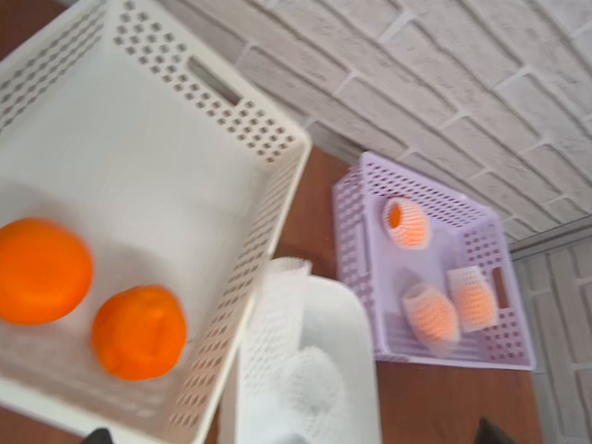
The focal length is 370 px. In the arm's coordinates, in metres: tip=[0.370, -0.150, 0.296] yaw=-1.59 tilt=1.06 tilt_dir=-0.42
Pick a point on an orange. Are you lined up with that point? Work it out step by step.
Orange: at (35, 262)
Going straight down, the gripper lands at: (101, 430)
Offset right in the image ≈ -0.076 m
Offset up in the image ≈ 0.105 m
Image right, in the arm's axes = (cos(yaw), sin(yaw)) = (cos(-1.59), sin(-1.59)) = (-0.019, -1.000)
Image up, in the arm's axes = (-sin(yaw), cos(yaw)) = (1.000, -0.019)
Move = offset right × image right + offset up × image up = -0.076 × (-0.019, -1.000) + 0.105 × (1.000, -0.019) = (0.106, 0.074) m
Goal = tip + move = (0.370, -0.150) + (0.106, 0.074) = (0.476, -0.076) m
Distance to move = √(0.106² + 0.074²) = 0.129 m
Lined up (within 0.02 m)? 0.129 ≥ 0.02, so no
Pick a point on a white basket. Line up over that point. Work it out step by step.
White basket: at (115, 133)
Going straight down, the gripper lands at: (101, 430)
Offset right in the image ≈ -0.044 m (measured in the arm's xy plane; from this camera angle, the point appears right of the landing spot)
Offset up in the image ≈ 0.265 m
Image right, in the arm's axes = (cos(yaw), sin(yaw)) = (cos(-1.59), sin(-1.59)) = (-0.019, -1.000)
Image up, in the arm's axes = (-sin(yaw), cos(yaw)) = (1.000, -0.019)
Move = offset right × image right + offset up × image up = -0.044 × (-0.019, -1.000) + 0.265 × (1.000, -0.019) = (0.266, 0.039) m
Goal = tip + move = (0.370, -0.150) + (0.266, 0.039) = (0.636, -0.111) m
Distance to move = √(0.266² + 0.039²) = 0.269 m
Lined up before the move (within 0.02 m)? 0.269 ≥ 0.02, so no
